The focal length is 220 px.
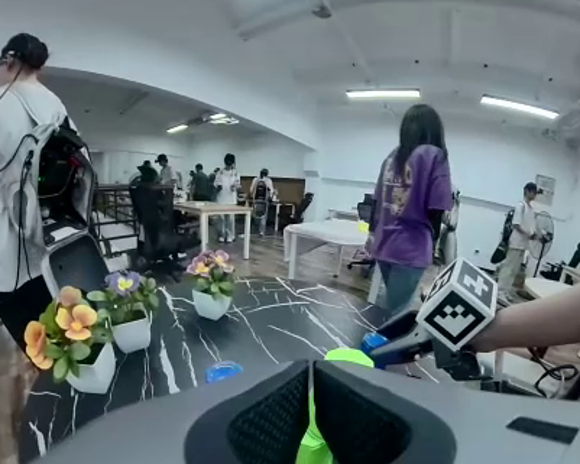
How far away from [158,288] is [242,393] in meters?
0.631

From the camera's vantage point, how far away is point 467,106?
3.159 metres

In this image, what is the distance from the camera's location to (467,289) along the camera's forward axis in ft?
0.618

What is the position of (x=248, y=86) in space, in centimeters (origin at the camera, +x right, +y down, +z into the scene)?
(-66.3, -225.0, 307.7)

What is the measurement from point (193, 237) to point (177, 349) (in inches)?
84.39

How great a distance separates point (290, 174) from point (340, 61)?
2675 millimetres

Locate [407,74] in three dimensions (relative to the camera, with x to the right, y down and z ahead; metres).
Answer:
(1.902, -2.725, 3.021)

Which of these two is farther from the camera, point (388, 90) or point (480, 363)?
point (388, 90)

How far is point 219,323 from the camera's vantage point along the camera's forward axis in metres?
0.457

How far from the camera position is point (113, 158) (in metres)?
3.874

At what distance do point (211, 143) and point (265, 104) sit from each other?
2710 mm

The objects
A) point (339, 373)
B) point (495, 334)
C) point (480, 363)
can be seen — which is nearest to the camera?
point (339, 373)

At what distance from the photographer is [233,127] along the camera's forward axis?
5.398 meters

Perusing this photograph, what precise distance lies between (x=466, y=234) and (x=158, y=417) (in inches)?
191.35

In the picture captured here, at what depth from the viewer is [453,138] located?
3.453 metres

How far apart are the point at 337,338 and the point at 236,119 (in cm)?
365.7

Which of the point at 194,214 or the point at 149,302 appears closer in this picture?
the point at 149,302

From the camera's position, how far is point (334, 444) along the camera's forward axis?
73 mm

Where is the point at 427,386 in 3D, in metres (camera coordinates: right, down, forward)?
(0.053, 0.059, 0.063)

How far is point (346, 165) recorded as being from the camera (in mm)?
4705

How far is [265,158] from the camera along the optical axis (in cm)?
538.3

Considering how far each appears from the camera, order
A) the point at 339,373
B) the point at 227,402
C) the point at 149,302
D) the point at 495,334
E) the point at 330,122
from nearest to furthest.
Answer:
the point at 227,402 < the point at 339,373 < the point at 495,334 < the point at 149,302 < the point at 330,122

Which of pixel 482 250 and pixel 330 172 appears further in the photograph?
pixel 330 172
